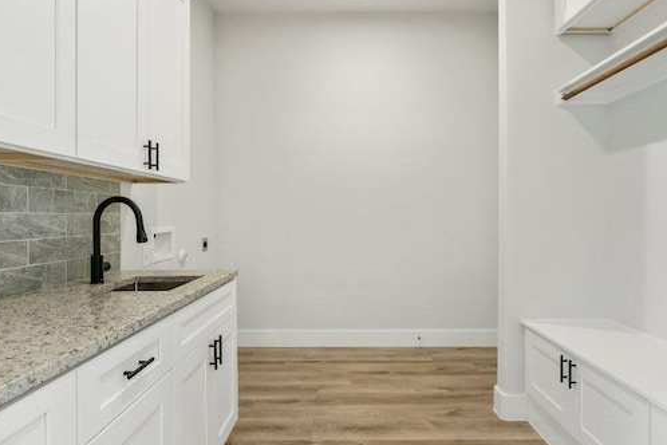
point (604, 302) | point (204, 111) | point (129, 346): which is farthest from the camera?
point (204, 111)

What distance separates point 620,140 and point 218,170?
2.99m

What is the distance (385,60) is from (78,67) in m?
2.96

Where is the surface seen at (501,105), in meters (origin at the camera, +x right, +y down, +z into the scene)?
(0.97, -0.67, 2.67)

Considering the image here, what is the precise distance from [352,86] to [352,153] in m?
0.57

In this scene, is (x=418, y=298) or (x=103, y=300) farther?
(x=418, y=298)

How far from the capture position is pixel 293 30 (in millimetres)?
4036

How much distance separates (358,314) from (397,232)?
0.78 metres

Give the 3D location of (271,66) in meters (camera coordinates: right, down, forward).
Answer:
(-0.53, -1.34, 4.05)

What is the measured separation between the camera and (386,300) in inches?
159

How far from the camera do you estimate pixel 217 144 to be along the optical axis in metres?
4.07

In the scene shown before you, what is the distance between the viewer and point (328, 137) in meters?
4.03

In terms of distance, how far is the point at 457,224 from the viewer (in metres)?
3.99

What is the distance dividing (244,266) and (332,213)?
0.89 meters

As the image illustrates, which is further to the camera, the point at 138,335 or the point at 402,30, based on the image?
the point at 402,30

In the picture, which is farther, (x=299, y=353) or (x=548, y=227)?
(x=299, y=353)

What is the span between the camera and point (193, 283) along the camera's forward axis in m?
1.97

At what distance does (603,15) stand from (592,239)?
45.8 inches

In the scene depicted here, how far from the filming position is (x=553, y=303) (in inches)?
100

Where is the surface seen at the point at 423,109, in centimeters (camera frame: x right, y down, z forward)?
(78, -97, 399)

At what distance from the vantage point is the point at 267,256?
4059 millimetres

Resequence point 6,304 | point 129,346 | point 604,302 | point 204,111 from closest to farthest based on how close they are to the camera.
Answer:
point 129,346
point 6,304
point 604,302
point 204,111

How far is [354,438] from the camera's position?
2.40 metres
